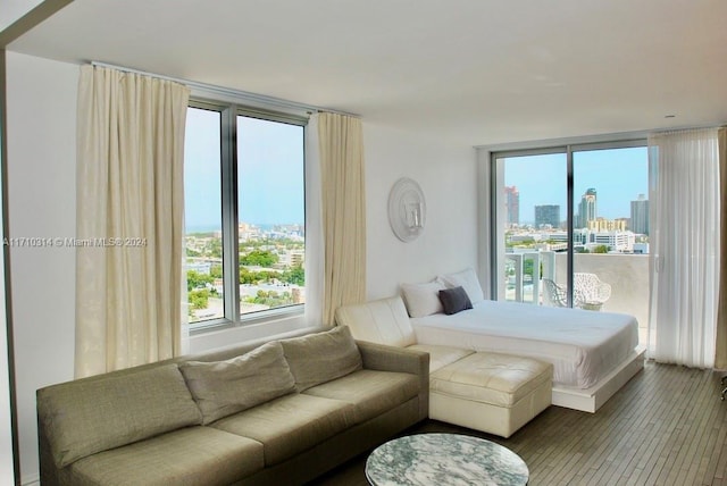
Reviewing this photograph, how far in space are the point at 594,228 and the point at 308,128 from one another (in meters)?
3.80

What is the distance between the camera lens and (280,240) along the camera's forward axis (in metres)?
4.49

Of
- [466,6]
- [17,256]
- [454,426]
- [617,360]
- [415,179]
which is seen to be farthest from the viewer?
[415,179]

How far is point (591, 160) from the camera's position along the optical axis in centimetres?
636

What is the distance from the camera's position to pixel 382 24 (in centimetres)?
256

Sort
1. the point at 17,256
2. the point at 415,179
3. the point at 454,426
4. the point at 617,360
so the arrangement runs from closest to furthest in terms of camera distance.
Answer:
the point at 17,256 < the point at 454,426 < the point at 617,360 < the point at 415,179

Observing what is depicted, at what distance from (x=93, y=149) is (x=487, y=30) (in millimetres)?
2249

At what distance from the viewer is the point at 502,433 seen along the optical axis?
3686 millimetres

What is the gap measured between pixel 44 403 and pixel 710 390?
517 cm

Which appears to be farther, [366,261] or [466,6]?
[366,261]

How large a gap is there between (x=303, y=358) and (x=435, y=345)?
1648 mm

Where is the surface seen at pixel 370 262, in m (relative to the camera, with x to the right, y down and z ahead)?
(0.07, 0.19, 5.24)

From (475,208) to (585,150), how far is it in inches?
60.3

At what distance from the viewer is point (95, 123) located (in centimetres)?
305

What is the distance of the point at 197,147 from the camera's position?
12.7 ft

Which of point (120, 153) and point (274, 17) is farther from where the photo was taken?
point (120, 153)

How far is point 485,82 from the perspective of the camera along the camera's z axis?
144 inches

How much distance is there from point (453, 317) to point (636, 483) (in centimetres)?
247

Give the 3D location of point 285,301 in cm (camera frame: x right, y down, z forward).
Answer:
(-67, 50, 457)

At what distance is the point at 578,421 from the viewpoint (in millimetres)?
4059

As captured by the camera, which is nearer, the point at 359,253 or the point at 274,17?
the point at 274,17

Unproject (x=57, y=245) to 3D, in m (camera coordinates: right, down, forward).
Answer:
(-1.74, 0.02, 3.04)

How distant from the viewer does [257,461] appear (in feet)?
8.77
